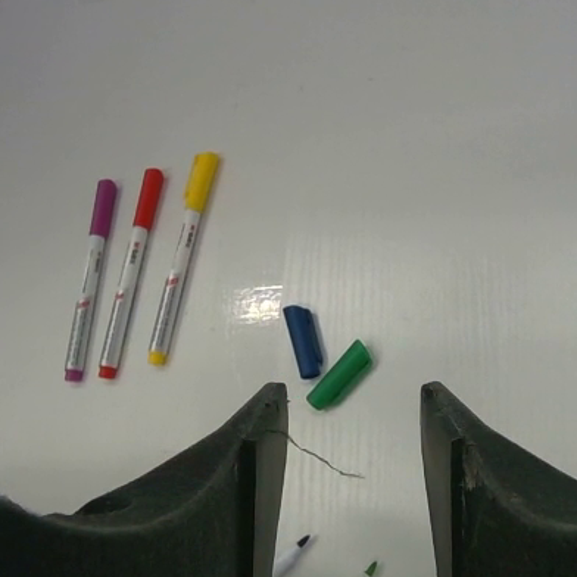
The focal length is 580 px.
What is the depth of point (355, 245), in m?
0.325
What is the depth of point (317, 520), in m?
0.293
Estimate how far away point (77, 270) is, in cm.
40.2
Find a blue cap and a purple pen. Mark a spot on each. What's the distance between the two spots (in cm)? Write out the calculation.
Blue cap: at (299, 321), depth: about 31.6 cm
Purple pen: at (106, 189), depth: about 40.0 cm
Difference in the image plane: about 17.1 cm
Depth difference = 40.0 - 31.6 = 8.4 cm
Distance = sqrt(difference in the image plane^2 + depth difference^2) = sqrt(17.1^2 + 8.4^2) = 19.1 cm
